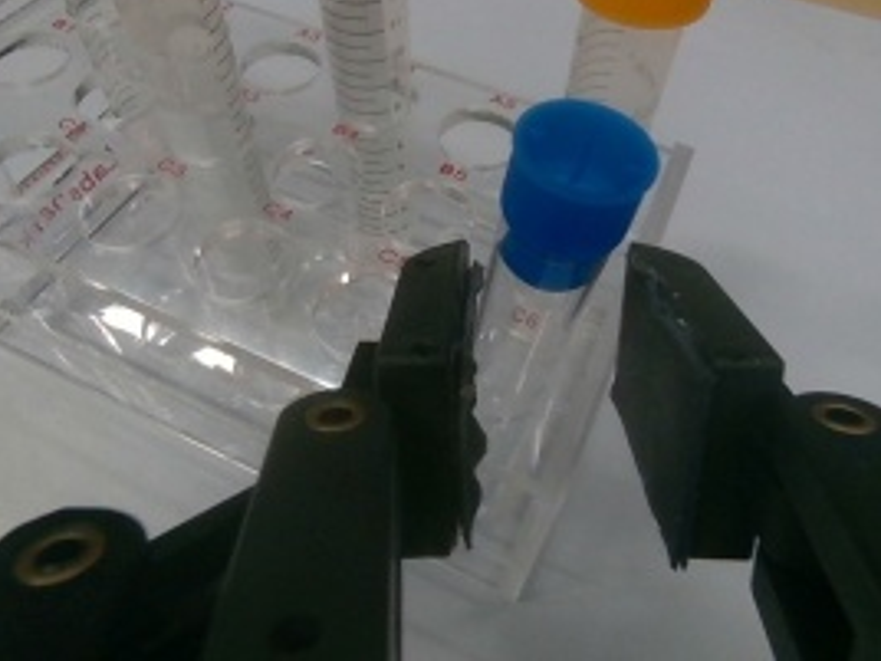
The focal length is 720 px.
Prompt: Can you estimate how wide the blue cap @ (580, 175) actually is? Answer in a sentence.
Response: Width-wise, the blue cap @ (580, 175) comes in at 0.01 m.

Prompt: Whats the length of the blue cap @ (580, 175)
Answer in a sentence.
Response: End to end, the blue cap @ (580, 175) spans about 0.02 m.

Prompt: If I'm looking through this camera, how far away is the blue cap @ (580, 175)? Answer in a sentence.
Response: In this image, the depth of the blue cap @ (580, 175) is roughly 0.06 m.

